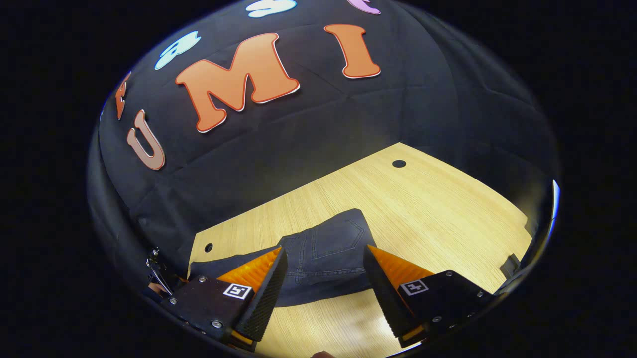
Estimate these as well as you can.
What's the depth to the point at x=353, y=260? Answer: 30.2 centimeters
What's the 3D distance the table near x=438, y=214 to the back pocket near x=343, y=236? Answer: 26.9 centimeters
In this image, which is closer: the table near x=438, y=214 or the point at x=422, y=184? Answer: the table near x=438, y=214
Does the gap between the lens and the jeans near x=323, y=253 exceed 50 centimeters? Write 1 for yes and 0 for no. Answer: 0
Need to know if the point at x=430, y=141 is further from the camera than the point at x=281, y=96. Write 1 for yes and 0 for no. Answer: 1
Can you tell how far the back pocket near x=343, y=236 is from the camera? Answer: 36.2 centimeters
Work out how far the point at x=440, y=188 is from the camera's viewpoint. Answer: 40.0 centimeters
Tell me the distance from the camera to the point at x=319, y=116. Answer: 48.5 centimeters
